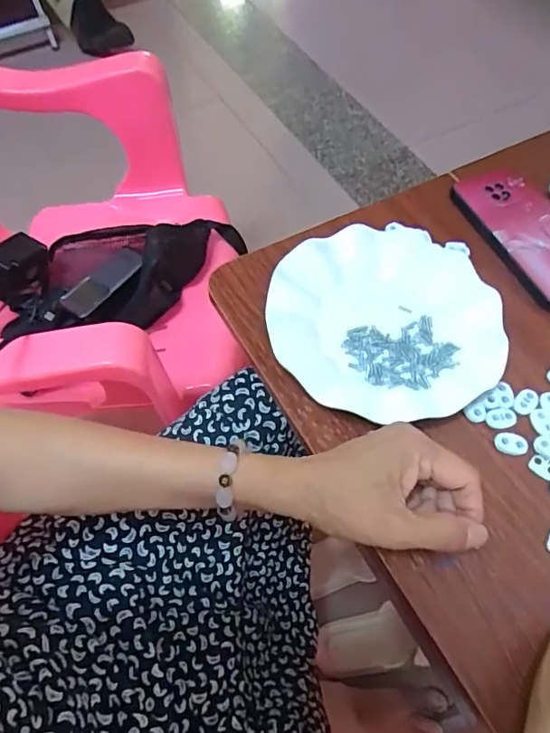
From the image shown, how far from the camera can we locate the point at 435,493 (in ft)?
1.09

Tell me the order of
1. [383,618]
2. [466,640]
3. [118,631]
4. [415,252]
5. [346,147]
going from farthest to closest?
1. [346,147]
2. [383,618]
3. [415,252]
4. [118,631]
5. [466,640]

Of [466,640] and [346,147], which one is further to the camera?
[346,147]

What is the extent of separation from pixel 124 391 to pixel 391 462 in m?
0.33

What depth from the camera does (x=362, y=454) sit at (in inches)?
12.47

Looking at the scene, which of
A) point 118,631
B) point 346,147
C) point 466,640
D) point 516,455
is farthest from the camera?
point 346,147

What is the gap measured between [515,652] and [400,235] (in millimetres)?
336

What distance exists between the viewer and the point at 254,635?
500 mm

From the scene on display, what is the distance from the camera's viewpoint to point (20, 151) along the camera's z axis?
2.741ft

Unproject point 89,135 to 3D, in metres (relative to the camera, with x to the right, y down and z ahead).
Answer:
(-0.279, -0.347, 0.759)

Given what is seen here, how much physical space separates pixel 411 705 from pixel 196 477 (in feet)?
2.00

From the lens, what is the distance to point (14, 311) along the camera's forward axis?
0.71 m

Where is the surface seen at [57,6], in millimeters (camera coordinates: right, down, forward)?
(-651, -1076, 1514)

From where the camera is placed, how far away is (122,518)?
1.462 ft

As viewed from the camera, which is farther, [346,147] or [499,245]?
[346,147]

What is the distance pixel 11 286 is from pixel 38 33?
1.38 m

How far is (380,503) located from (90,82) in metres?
0.69

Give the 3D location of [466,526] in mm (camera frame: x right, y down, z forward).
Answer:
(114, 95, 301)

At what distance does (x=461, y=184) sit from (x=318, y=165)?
1.01 meters

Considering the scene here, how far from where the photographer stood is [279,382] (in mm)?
402

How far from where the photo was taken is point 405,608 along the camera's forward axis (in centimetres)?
72.1

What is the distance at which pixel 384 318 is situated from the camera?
1.405 ft

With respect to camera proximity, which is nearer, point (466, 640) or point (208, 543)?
point (466, 640)
